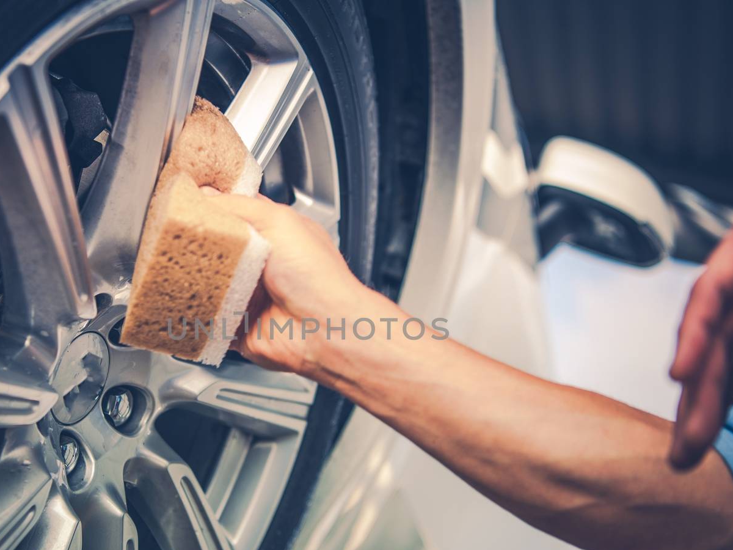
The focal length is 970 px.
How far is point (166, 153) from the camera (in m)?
0.643
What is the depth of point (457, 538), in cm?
103.4
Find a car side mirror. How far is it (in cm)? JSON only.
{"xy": [600, 203], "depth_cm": 124.2}
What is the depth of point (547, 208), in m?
1.328
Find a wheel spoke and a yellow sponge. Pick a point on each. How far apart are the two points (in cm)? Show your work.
Wheel spoke: pixel (35, 209), depth ≈ 57.1 cm
Yellow sponge: pixel (196, 246), depth ≈ 61.3 cm
Difference in the image plane ≈ 9.2 cm
Depth difference = 61.3 - 57.1 = 4.2 cm
Distance = √(difference in the image plane² + depth difference²) = √(9.2² + 4.2²) = 10.1 cm
